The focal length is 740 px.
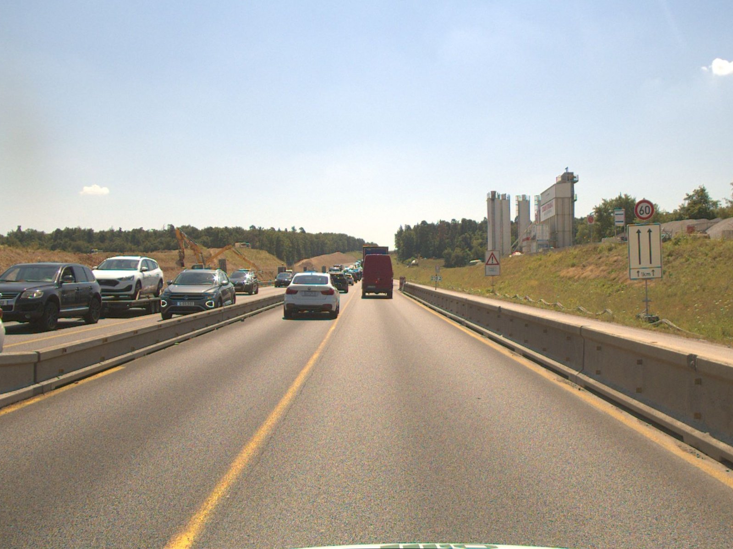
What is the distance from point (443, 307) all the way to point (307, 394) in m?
19.9

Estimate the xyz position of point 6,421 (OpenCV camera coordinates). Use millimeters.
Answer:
(-3633, 1418, 7645)

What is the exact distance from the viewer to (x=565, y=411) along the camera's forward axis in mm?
8261

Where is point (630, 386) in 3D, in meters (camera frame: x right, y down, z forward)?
(3.10, 1.26, 8.58)

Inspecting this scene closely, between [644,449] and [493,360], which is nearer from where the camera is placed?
[644,449]

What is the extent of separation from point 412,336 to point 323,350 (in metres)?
4.29

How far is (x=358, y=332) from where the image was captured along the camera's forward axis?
63.7ft

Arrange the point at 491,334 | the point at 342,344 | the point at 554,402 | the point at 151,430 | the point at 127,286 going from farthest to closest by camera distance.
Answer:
the point at 127,286 > the point at 491,334 > the point at 342,344 > the point at 554,402 > the point at 151,430

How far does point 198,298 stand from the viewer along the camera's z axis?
77.9 feet

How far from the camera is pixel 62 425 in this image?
7.52m

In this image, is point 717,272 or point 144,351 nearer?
point 144,351

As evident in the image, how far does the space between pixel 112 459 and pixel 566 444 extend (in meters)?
3.92

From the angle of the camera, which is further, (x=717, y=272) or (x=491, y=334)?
(x=717, y=272)

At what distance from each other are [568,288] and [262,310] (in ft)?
84.8

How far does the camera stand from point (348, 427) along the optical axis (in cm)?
738

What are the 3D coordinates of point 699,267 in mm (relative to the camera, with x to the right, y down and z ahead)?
(16143, -320, 35192)

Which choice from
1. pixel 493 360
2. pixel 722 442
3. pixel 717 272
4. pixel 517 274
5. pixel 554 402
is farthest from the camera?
pixel 517 274

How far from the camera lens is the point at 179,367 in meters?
12.0

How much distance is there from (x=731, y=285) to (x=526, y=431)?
1035 inches

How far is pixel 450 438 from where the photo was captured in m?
6.97

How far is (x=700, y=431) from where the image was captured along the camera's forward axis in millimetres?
6567

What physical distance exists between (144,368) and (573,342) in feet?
21.9

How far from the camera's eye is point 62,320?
19734 millimetres
